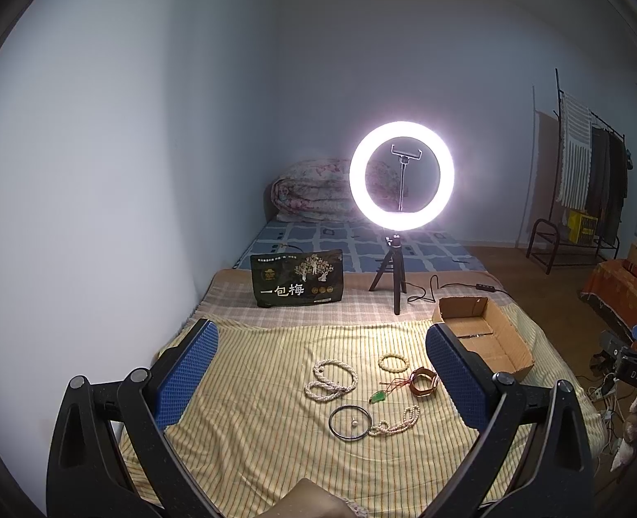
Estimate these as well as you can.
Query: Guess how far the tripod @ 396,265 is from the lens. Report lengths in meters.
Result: It's 0.640 metres away.
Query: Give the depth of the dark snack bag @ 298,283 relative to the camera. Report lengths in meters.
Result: 0.657 metres.
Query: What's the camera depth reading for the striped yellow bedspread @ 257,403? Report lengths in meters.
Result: Roughly 0.392 metres from the viewpoint.
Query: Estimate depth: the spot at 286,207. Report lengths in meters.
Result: 1.348 metres or so.
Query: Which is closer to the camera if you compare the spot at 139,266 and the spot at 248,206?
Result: Looks like the spot at 139,266.
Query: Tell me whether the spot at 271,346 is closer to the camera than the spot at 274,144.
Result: Yes.
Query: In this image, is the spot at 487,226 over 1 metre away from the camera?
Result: Yes.
